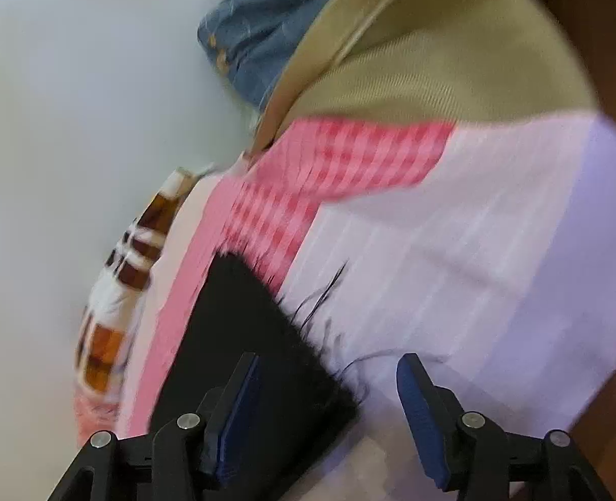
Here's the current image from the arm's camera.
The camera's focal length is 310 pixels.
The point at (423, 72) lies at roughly 27.1 cm from the camera.
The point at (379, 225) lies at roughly 15.1 cm from the camera.
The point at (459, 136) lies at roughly 23.1 cm from the camera.
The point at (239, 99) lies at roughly 74.9 cm from the camera.
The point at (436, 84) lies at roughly 25.9 cm from the camera.
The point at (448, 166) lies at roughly 22.3 cm from the camera.
